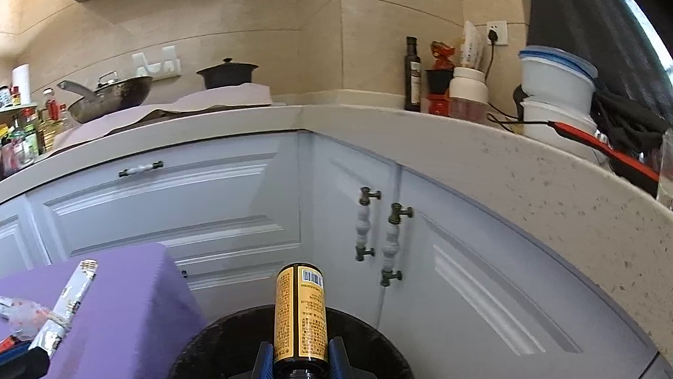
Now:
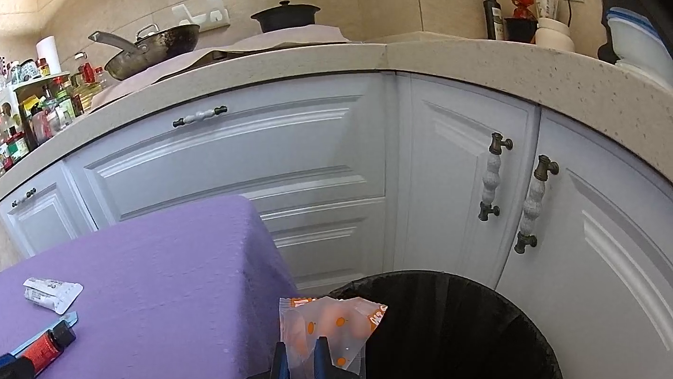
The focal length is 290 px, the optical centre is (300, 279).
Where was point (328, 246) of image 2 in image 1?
[249, 287]
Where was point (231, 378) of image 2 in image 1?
[134, 364]
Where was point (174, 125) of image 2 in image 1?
[119, 175]
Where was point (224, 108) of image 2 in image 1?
[161, 164]
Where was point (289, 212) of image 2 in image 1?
[216, 256]
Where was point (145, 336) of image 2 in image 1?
[85, 340]
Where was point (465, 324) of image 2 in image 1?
hidden
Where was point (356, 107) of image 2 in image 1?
[272, 163]
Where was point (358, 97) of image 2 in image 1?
[275, 155]
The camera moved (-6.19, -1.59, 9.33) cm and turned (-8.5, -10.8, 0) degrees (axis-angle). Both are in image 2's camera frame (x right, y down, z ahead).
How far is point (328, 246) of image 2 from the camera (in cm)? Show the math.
In image 1: (249, 287)
Lens distortion: small
Without the rotation = (249, 287) rotated by (8.5, 10.8, 0) degrees = (304, 244)
Disparity in x = 304 - 328 = -24 px
Pixels from centre = 304 - 300 = 4 px
Depth = (focal length * move right - pixels from centre * move ahead) / disparity = (290 * (-6.19) - 4 * 9.33) / (-24) = (-1795.1 - 37.32) / (-24) = -1832.42 / (-24) = 76.4 cm
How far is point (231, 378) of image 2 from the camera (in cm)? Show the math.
In image 1: (134, 364)
Lens distortion: too large to triangulate
Depth: about 15.2 cm
